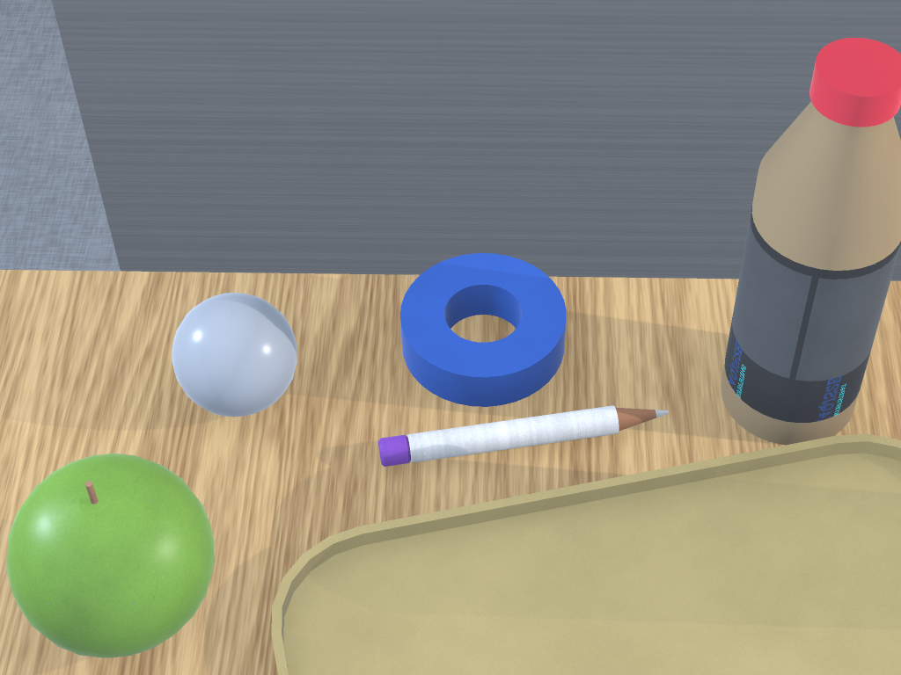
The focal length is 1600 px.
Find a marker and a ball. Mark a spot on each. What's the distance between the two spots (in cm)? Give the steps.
Marker: at (510, 434), depth ≈ 62.9 cm
Ball: at (234, 354), depth ≈ 61.4 cm
Difference across the image ≈ 11.1 cm
Depth difference = 62.9 − 61.4 = 1.5 cm
Straight-line distance = √(difference across the image² + depth difference²) = √(11.1² + 1.5²) = 11.2 cm
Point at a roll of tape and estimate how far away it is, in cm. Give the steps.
Position in the image: (479, 362)
Edges: (401, 330), (565, 330)
Size in the image = 565 − 401 = 164 px
True size ≈ 6.7 cm
Distance from the camera = focal length × true size / size in the image = 1600 × 6.7 / 164 = 65.4 cm
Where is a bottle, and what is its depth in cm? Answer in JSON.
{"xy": [819, 251], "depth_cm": 55.3}
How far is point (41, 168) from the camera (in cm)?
199.3
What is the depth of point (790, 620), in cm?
58.0
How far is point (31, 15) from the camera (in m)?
2.19
